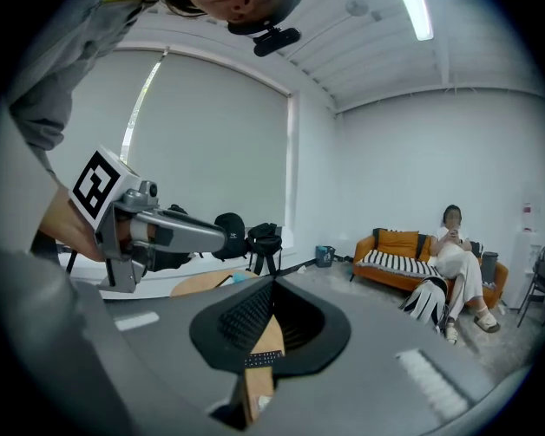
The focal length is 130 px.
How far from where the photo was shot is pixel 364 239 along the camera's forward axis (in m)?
1.441

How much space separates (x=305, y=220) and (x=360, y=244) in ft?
2.474

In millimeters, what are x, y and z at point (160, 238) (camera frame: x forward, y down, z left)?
(105, 21, 109)

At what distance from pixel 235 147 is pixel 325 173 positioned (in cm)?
137.5

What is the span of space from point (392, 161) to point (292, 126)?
154.4 cm

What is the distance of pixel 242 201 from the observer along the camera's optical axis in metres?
1.367

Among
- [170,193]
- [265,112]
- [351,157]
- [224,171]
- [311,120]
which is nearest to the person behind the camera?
[170,193]

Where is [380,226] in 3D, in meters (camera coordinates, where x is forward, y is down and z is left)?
(1.603, 0.144, -1.608)

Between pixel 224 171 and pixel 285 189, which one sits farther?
pixel 285 189

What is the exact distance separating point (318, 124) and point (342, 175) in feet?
3.178

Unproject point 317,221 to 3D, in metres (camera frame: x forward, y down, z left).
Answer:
(1.855, 0.054, -0.658)

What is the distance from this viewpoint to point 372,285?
1275 millimetres

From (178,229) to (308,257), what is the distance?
6.417ft

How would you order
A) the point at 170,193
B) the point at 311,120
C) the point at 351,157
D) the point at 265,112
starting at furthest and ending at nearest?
the point at 351,157 → the point at 311,120 → the point at 265,112 → the point at 170,193

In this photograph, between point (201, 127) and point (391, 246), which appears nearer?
point (201, 127)

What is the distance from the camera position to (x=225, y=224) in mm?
1198

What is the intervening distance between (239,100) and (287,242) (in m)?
1.846

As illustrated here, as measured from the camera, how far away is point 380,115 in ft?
4.427

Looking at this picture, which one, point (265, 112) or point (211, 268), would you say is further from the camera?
point (265, 112)

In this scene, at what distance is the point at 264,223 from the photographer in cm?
143.1

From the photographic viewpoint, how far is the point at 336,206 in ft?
6.969

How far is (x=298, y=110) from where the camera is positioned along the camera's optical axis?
4.776 ft

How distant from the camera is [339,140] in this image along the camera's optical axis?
202.5cm
